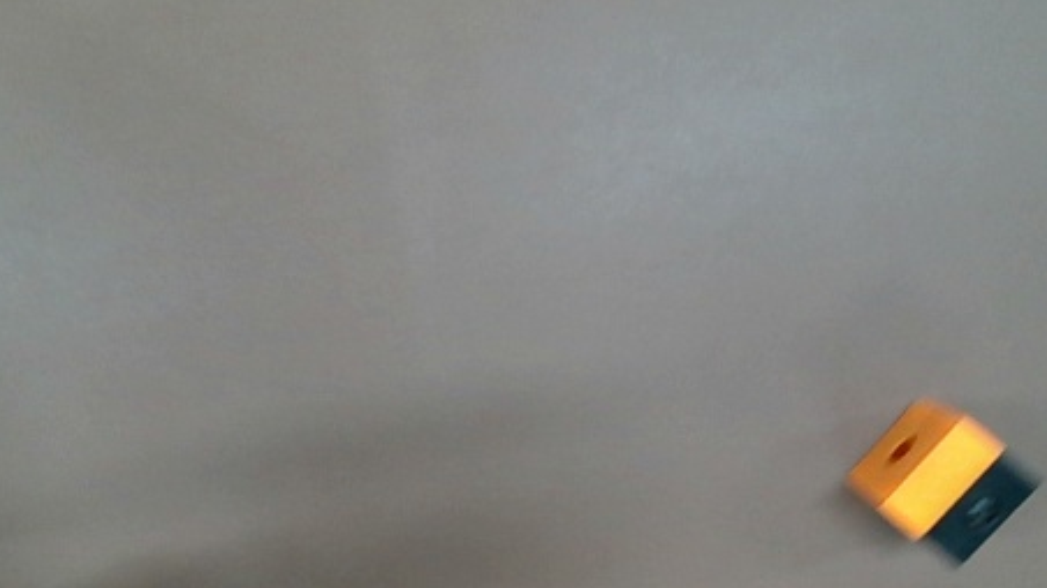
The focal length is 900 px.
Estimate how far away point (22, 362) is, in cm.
65.1
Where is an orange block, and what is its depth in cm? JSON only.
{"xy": [934, 452], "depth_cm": 54.3}
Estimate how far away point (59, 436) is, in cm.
65.8
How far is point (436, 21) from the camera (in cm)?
59.0
